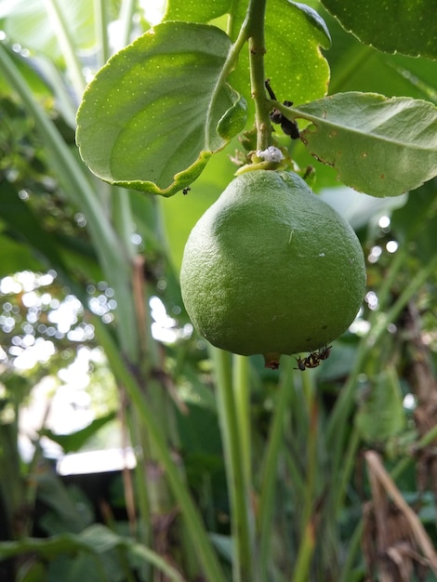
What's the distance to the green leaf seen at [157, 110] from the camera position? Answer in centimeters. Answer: around 38.6 centimeters
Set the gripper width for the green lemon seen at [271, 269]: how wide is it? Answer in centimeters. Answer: around 7.1 centimeters
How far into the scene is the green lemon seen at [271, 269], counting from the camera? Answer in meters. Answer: around 0.352 meters
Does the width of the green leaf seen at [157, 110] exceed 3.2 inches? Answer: nope
